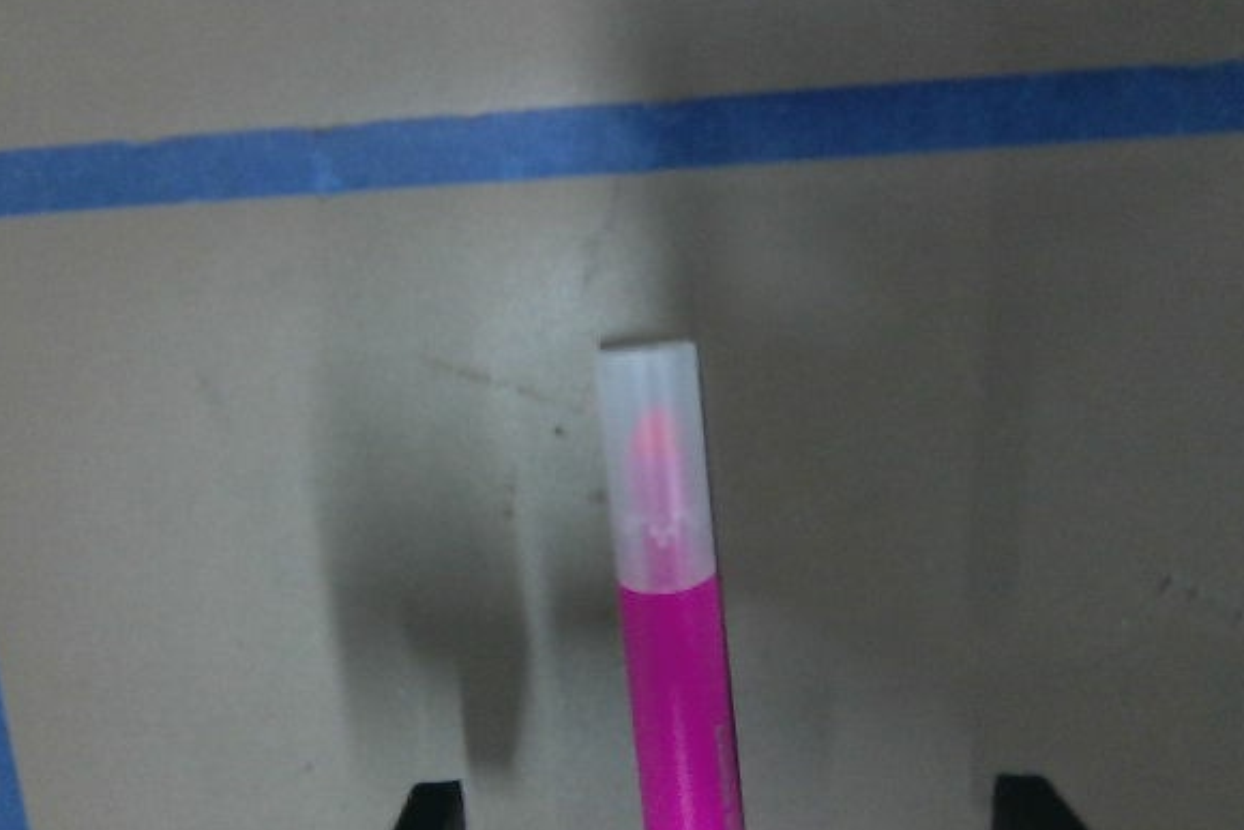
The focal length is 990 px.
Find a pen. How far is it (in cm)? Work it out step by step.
Location: (678, 753)
Opposite edges: (625, 660), (725, 650)
Apparent size = √((725 - 625)² + (660 - 650)²) = 100 px
True size ≈ 1.6 cm
Depth = focal length · true size / apparent size = 990 · 1.6 / 100 = 15.8 cm
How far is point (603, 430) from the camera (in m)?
0.153
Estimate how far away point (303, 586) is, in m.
0.162
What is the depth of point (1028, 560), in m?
0.156
